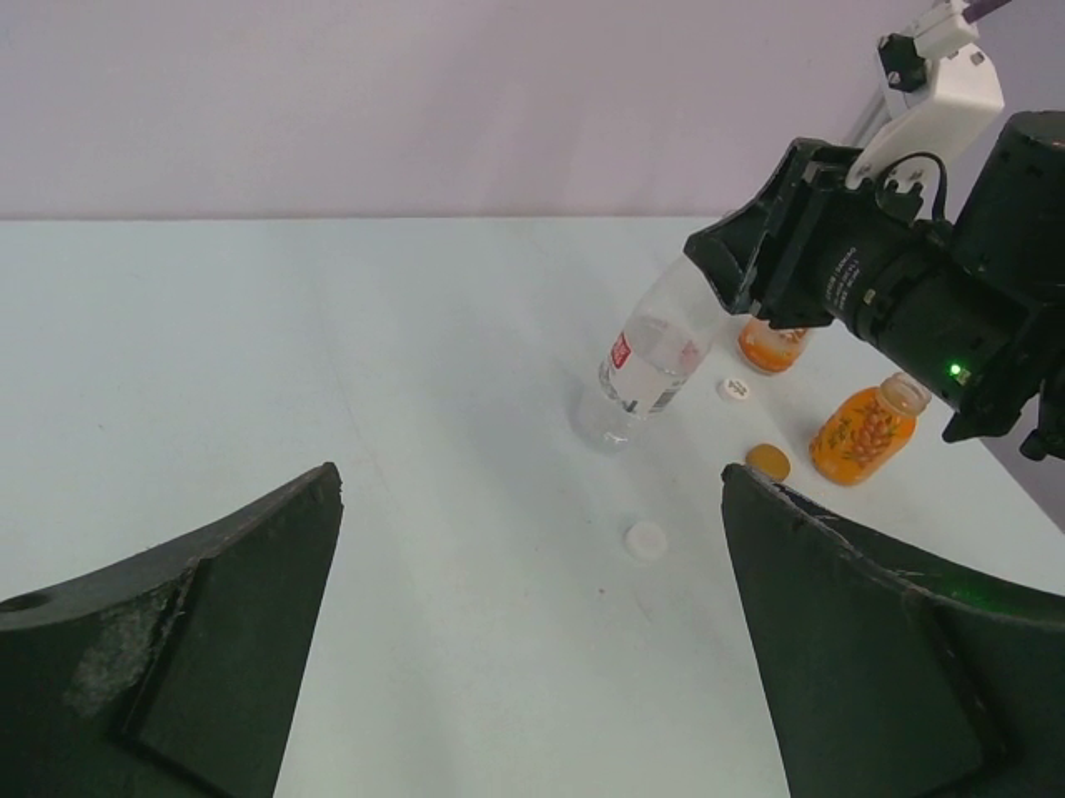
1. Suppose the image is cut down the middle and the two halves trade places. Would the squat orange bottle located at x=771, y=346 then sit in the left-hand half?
yes
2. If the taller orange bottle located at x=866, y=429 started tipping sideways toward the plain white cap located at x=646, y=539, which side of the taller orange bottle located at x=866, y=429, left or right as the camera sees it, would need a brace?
left
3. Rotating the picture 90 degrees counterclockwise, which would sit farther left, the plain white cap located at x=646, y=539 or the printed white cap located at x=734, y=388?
the printed white cap
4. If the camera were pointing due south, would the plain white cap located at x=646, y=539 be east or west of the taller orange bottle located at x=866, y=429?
east
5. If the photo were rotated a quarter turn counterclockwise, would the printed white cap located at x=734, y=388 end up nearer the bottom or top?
top
